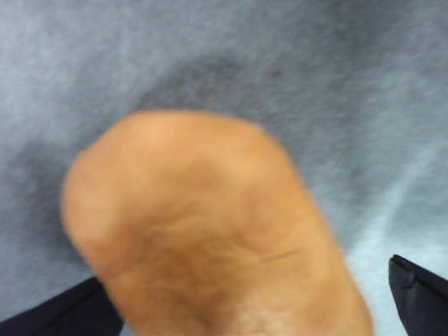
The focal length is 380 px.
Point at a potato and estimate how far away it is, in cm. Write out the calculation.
Location: (214, 252)
Opposite edges: (128, 325), (315, 202)
Size in pixels = sqrt((315 - 128)^2 + (325 - 202)^2) = 224 px
Real size: about 6.2 cm
Distance from the camera = focal length * real size / size in pixels = 380 * 6.2 / 224 = 10.5 cm
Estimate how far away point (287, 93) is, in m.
0.138
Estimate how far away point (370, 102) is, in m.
0.146
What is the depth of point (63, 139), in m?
0.127
